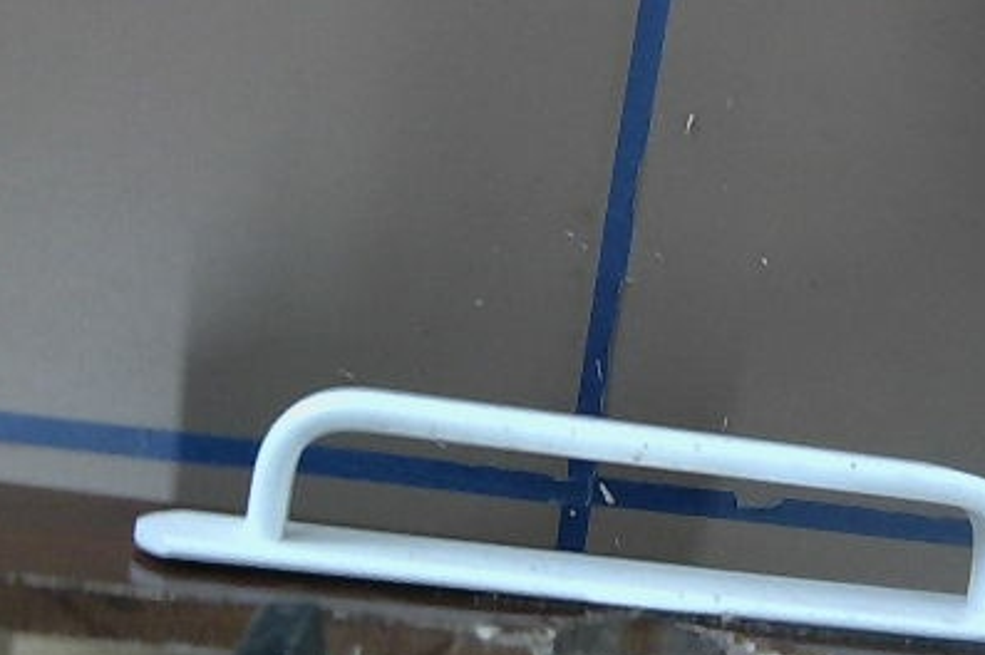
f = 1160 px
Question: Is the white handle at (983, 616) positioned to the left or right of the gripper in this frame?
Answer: Right.

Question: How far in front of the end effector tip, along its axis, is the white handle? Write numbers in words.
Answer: Eighty-five millimetres.

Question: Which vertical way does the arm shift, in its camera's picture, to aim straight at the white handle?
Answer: Down.

